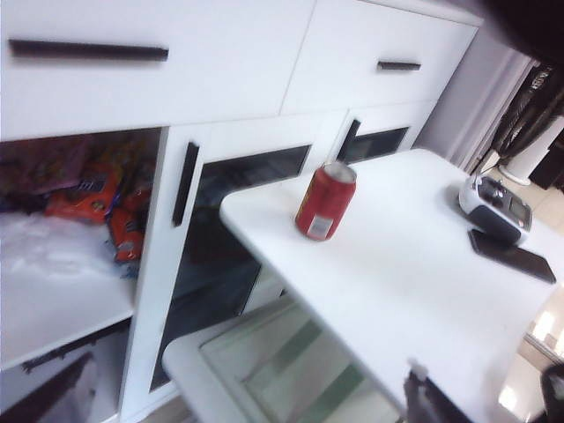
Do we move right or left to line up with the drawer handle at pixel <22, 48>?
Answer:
Left.
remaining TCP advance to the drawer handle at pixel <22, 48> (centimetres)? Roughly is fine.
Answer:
30 centimetres.
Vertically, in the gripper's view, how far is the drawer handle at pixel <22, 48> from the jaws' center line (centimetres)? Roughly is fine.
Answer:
Up: 4 centimetres.
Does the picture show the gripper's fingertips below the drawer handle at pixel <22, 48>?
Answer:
Yes.
